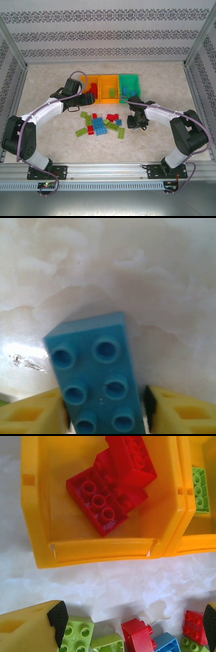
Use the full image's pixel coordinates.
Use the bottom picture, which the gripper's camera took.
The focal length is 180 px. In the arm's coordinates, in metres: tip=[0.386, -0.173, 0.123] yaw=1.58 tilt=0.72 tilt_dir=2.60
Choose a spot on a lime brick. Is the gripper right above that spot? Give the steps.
Lime brick: at (199, 487)
Going straight down, the gripper lands at: (92, 589)
Error right in the image ≈ 0.137 m
Error up in the image ≈ 0.136 m
Image right, in the arm's axes = (cos(yaw), sin(yaw)) = (cos(1.58), sin(1.58)) = (-0.009, 1.000)
Image up, in the arm's axes = (-sin(yaw), cos(yaw)) = (-1.000, -0.009)
Move = error right × image right + error up × image up = 0.137 × (-0.009, 1.000) + 0.136 × (-1.000, -0.009) = (-0.137, 0.136) m
Target = tip + move = (0.386, -0.173) + (-0.137, 0.136) = (0.249, -0.037) m
Length of the move = √((-0.137)² + 0.136²) = 0.193 m
Lined up (within 0.02 m)? 0.193 ≥ 0.02, so no
